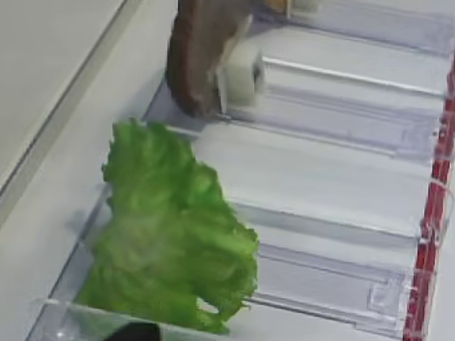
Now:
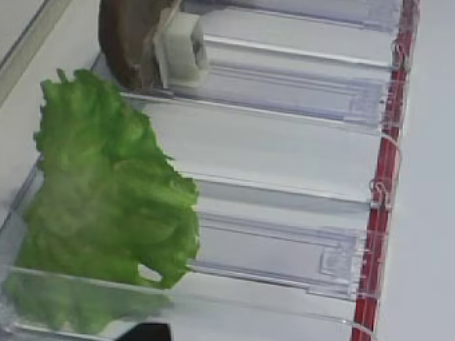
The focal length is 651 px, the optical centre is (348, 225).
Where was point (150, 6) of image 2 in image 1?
[215, 39]
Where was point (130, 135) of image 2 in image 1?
[198, 186]
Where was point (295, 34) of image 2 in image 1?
[351, 57]
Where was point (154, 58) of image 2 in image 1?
[216, 87]
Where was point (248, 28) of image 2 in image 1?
[305, 50]
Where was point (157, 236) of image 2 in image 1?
[217, 275]
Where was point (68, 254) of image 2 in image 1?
[134, 287]
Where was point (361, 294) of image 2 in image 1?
[408, 333]
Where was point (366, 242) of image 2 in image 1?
[413, 280]
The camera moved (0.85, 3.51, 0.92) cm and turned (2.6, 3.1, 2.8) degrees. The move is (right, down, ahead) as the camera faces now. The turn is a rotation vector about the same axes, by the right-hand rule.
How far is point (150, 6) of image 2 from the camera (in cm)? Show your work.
Same point in image 1: (215, 39)
Lens distortion: small
With the camera's turn undone = (215, 39) rotated by (-2.6, -3.1, -2.8) degrees = (171, 76)
Shift in y = 76 − 6 = 70 px
Pixels from centre = 76 − 225 = -149 px
Depth = (focal length × move down − pixels from centre × move ahead) / shift = (651 × 3.51 − (-149) × 0.92) / 70 = (2285.01 − (-137.08)) / 70 = 2422.09 / 70 = 34.6 cm
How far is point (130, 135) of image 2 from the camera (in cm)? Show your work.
Same point in image 1: (198, 186)
Lens distortion: small
With the camera's turn undone = (198, 186) rotated by (-2.6, -3.1, -2.8) degrees = (160, 224)
Shift in y = 224 − 135 = 89 px
Pixels from centre = 224 − 225 = -1 px
Depth = (focal length × move down − pixels from centre × move ahead) / shift = (651 × 3.51 − (-1) × 0.92) / 89 = (2285.01 − (-0.92)) / 89 = 2285.93 / 89 = 25.7 cm
